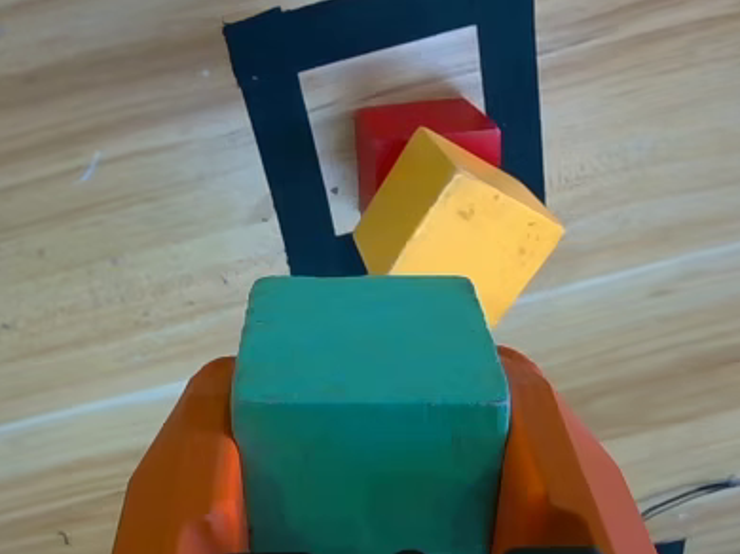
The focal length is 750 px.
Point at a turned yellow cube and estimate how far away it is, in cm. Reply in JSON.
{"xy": [448, 213], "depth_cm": 19.9}
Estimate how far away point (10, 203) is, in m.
0.27
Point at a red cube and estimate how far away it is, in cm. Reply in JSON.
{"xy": [384, 128], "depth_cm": 23.9}
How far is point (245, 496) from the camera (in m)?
0.12
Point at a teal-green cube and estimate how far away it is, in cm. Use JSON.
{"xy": [372, 387], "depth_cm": 11.1}
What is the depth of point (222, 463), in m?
0.11
